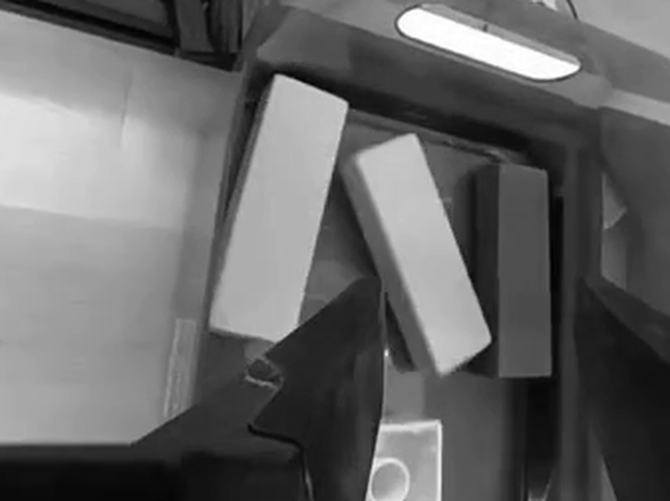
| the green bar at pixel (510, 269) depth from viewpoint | 22.2 cm |
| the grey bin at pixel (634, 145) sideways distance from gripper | 6.9 cm right |
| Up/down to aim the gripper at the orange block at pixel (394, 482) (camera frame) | down |
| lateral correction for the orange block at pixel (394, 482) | left |
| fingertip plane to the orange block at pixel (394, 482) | 4.8 cm |
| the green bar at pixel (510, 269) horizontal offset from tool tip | 1.6 cm right |
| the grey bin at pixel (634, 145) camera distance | 25.4 cm |
